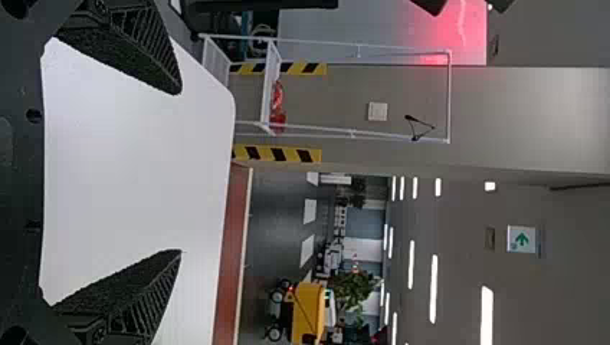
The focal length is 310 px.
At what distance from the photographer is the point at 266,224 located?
13.149ft

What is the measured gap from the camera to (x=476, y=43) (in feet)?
7.048

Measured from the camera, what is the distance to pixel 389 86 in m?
2.136

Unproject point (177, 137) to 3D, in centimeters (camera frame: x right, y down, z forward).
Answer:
(-17.2, -4.6, 42.0)

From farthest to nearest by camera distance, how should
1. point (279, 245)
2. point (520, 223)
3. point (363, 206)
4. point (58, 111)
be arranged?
1. point (363, 206)
2. point (279, 245)
3. point (520, 223)
4. point (58, 111)

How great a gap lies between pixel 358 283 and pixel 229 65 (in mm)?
8358

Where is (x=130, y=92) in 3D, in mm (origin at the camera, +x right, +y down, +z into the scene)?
(-187, -84, 330)

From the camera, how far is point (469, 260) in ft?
14.391

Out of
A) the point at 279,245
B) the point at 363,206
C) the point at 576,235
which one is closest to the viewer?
the point at 576,235

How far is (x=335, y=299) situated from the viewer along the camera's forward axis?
8.703m

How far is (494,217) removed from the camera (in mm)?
3712

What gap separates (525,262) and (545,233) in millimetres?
430

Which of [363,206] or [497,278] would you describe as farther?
[363,206]

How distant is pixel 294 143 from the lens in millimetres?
2184

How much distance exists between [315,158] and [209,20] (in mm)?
1214

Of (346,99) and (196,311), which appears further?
(346,99)

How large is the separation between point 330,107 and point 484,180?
4.727ft

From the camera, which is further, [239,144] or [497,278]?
[497,278]

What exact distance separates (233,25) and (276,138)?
109.5cm

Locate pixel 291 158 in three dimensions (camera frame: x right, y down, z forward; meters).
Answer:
(-0.097, -0.088, 2.214)

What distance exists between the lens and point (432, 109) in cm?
206.4

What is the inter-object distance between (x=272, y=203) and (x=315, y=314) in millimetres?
1610

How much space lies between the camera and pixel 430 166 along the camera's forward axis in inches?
82.65
